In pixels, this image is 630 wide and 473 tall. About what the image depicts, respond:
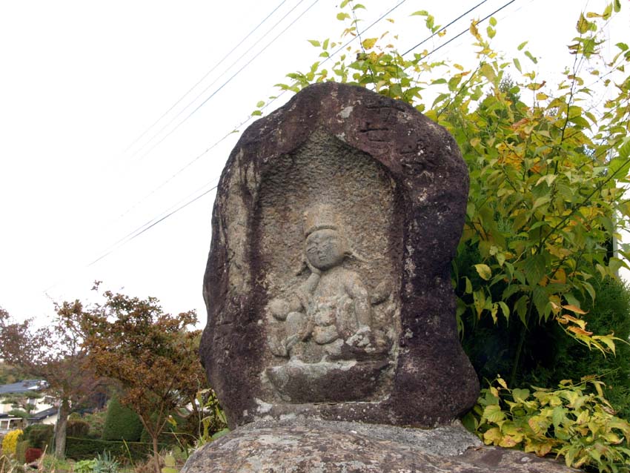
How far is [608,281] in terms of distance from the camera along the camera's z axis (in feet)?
15.6

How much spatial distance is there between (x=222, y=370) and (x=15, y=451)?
7785mm

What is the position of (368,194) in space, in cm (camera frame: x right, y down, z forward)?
(37, -29, 427)

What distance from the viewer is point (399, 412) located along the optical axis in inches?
141

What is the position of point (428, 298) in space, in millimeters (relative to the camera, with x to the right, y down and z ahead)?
(681, 373, 3752)

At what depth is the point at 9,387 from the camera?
139ft

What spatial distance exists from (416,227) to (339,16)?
7.37ft

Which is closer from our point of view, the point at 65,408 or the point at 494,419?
the point at 494,419

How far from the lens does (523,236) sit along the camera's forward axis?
447 centimetres

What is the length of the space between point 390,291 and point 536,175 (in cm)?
128

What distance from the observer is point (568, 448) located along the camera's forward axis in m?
3.22

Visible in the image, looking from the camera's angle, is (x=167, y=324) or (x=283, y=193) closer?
(x=283, y=193)

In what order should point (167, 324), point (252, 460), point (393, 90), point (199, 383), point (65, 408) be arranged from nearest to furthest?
point (252, 460) < point (393, 90) < point (199, 383) < point (167, 324) < point (65, 408)

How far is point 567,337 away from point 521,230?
0.84m

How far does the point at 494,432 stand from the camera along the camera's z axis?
366 cm

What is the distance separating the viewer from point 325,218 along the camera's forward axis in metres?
4.33

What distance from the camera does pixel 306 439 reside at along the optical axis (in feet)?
9.52

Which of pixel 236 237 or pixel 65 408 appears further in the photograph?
pixel 65 408

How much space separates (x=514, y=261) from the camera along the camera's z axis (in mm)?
4375

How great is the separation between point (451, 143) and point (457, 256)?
50.7 inches

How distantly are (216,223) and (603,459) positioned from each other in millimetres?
2859

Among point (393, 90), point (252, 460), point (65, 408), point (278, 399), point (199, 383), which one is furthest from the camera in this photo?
point (65, 408)

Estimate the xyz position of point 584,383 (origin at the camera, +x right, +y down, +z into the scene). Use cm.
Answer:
(168, 92, 389)
